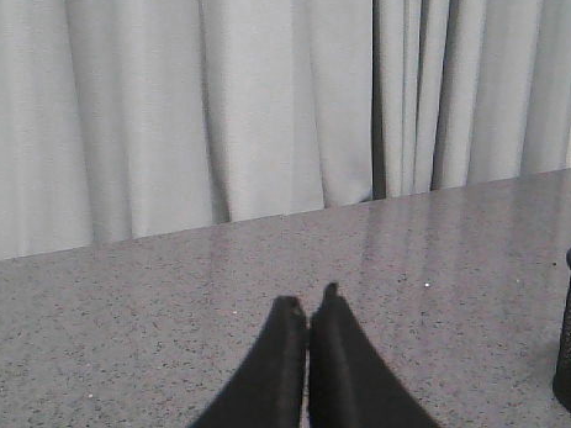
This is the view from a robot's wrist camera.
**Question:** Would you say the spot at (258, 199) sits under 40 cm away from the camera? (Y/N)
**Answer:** N.

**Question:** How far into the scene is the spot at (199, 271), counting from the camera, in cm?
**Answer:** About 59.3 cm.

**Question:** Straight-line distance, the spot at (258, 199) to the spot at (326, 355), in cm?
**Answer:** About 65.3 cm.

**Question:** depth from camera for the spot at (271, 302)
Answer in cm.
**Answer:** About 53.7 cm.

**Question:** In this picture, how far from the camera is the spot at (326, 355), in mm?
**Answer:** About 92 mm.

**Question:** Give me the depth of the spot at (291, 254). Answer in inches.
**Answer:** About 25.0 in.

